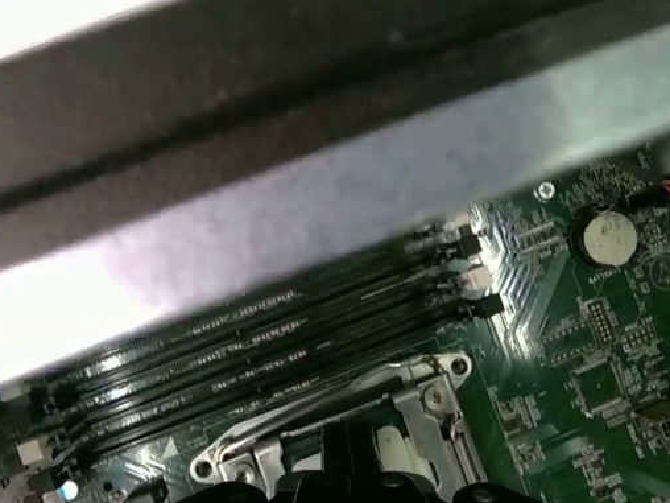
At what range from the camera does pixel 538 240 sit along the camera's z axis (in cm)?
19.2

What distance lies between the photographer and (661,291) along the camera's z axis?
0.196 meters

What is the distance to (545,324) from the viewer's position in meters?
0.191

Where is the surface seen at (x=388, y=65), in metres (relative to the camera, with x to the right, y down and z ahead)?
(0.003, -0.012, 0.033)

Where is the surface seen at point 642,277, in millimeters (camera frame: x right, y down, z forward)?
(113, 10, 195)

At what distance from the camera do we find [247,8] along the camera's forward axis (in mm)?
31

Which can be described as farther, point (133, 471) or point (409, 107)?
point (133, 471)

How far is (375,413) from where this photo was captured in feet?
0.590

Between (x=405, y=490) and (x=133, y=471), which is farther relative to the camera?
(x=133, y=471)

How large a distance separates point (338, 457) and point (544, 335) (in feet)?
0.330

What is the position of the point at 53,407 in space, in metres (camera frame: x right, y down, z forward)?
(-0.091, 0.050, 0.165)

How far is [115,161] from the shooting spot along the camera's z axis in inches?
1.23

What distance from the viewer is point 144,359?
0.175 meters

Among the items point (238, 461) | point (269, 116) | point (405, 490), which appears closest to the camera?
point (269, 116)

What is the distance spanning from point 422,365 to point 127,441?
0.104 metres

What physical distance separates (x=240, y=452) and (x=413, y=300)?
0.078m

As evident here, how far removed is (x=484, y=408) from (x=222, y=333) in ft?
0.316

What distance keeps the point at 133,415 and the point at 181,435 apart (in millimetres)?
17

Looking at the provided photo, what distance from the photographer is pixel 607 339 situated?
0.633 feet

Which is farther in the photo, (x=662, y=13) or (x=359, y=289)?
(x=359, y=289)

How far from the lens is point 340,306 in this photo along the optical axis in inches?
7.17

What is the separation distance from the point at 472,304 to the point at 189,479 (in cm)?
11.3

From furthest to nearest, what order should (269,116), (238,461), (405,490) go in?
1. (238,461)
2. (405,490)
3. (269,116)
